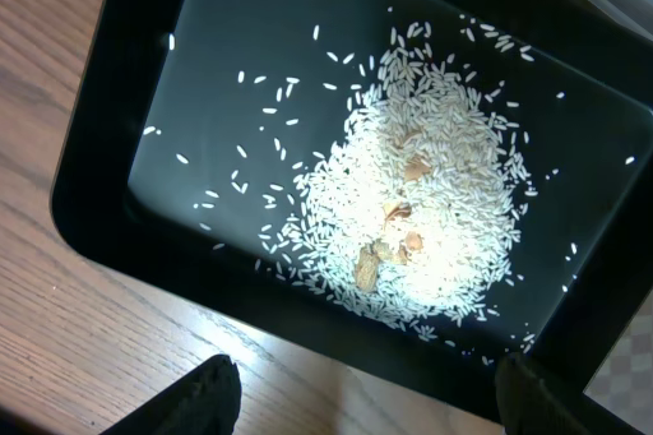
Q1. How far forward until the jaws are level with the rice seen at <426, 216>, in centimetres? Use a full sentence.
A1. The axial distance from the jaws to the rice seen at <426, 216> is 13.5 centimetres.

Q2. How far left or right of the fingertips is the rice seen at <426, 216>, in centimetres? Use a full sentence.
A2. The left-right offset of the rice seen at <426, 216> with respect to the end effector is 3.4 centimetres right.

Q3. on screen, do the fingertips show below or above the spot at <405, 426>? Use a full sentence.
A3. In the frame, the fingertips are above the spot at <405, 426>.

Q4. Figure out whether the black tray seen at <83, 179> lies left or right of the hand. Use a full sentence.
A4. Measured against the claw, the black tray seen at <83, 179> lies left.

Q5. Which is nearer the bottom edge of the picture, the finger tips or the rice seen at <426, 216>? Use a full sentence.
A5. The finger tips are nearer the bottom of the picture than the rice seen at <426, 216>.

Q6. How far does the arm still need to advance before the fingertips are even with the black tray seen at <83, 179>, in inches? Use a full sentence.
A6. The along-axis distance from the fingertips to the black tray seen at <83, 179> works out to 4.6 inches.

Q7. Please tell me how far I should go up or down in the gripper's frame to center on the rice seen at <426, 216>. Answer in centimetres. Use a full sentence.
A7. For the arm to point straight at the rice seen at <426, 216>, its up/down shift in gripper coordinates is 2.0 centimetres down.

